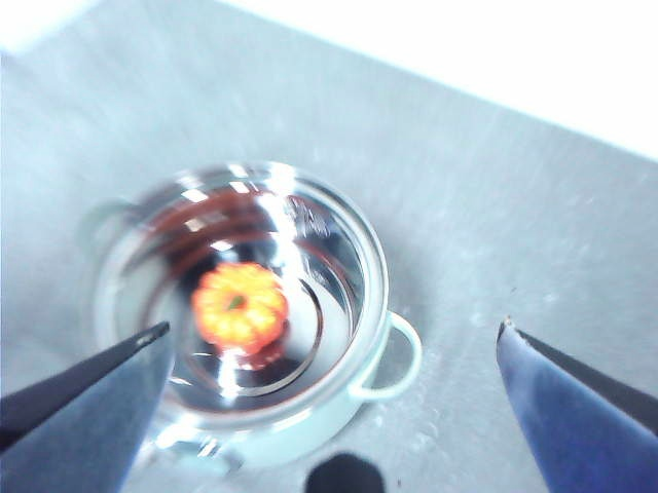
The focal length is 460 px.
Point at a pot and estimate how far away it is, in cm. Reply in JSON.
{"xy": [233, 411], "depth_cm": 31.3}
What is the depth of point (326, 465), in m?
0.41
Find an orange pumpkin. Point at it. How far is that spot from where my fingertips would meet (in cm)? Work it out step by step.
Where the fingertips would meet: at (336, 334), depth ≈ 13.4 cm
Orange pumpkin: at (239, 300), depth ≈ 37.8 cm
Ahead = object depth − fingertip depth = 37.8 − 13.4 = 24.4 cm
Right of the fingertips ≈ -8.0 cm
Down from the fingertips ≈ 1.9 cm
Total distance = √(ahead² + right² + down²) = √(24.4² + (-8.0)² + 1.9²) = 25.7 cm
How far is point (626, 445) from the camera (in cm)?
8.2
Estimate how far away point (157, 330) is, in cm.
11.9
